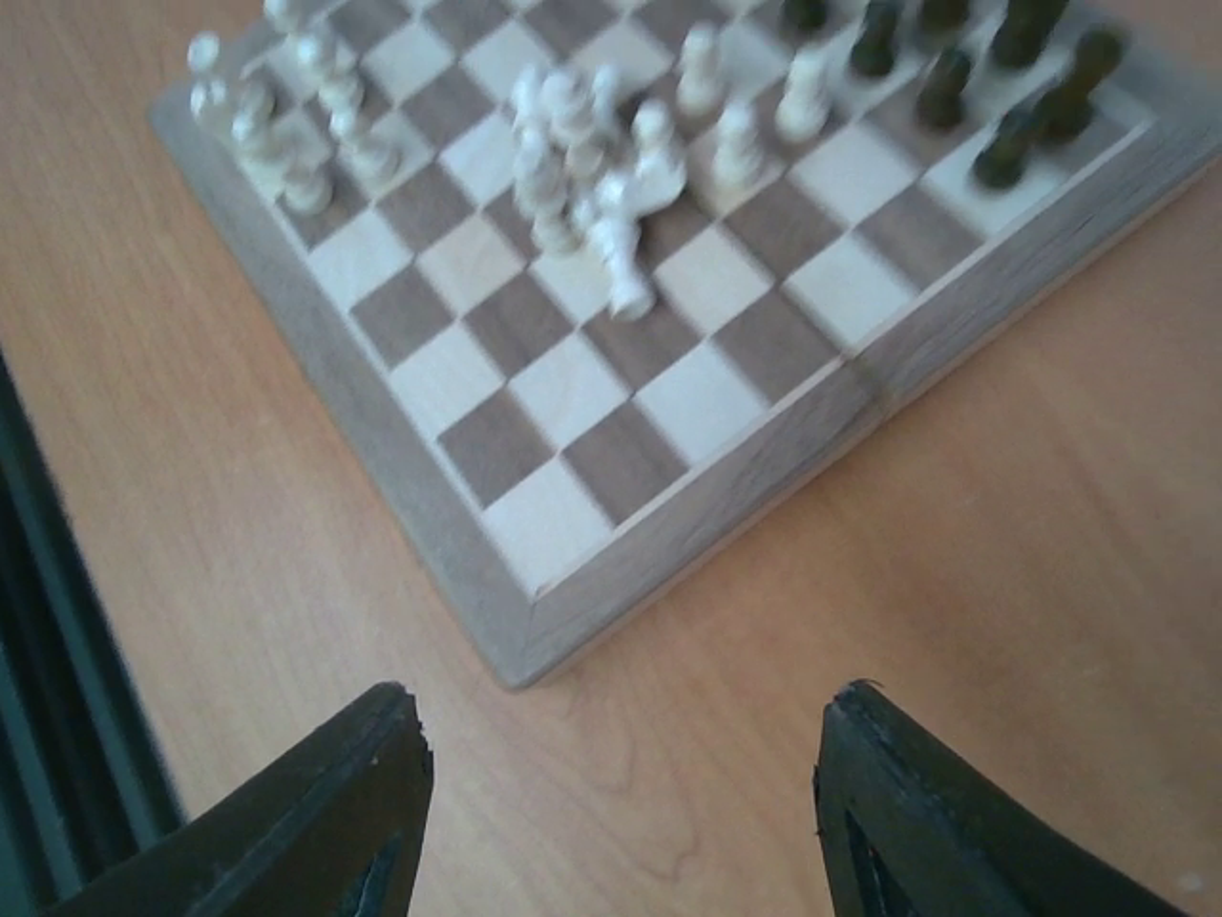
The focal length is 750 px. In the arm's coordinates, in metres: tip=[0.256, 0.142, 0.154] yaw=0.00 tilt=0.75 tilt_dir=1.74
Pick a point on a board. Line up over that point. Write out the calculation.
Board: at (562, 453)
Spot straight below the gripper: (695, 696)
Offset right in the image ≈ -0.039 m
Offset up in the image ≈ 0.073 m
Image right, in the arm's axes = (cos(yaw), sin(yaw)) = (cos(0.00), sin(0.00)) = (1.000, 0.000)
Image up, in the arm's axes = (-sin(yaw), cos(yaw)) = (0.000, 1.000)
Move = offset right * image right + offset up * image up = -0.039 * (1.000, 0.000) + 0.073 * (0.000, 1.000) = (-0.039, 0.073) m
Goal = tip + move = (0.256, 0.142) + (-0.039, 0.073) = (0.217, 0.215) m
Length of the move = sqrt((-0.039)^2 + 0.073^2) = 0.083 m
Lined up before moving (within 0.02 m)? 0.083 >= 0.02, so no
